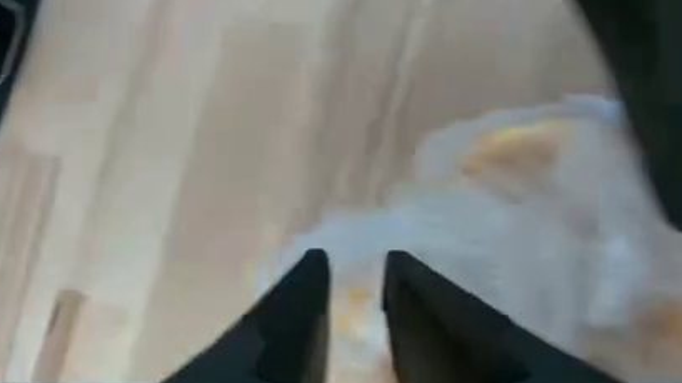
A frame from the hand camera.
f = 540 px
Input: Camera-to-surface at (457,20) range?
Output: roughly 24.7 cm
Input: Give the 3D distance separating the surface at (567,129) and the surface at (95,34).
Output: roughly 23.0 cm
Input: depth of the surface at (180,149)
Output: roughly 25.7 cm
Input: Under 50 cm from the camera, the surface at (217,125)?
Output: yes
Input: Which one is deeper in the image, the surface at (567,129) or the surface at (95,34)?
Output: the surface at (95,34)
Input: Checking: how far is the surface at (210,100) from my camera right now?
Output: roughly 25.8 cm
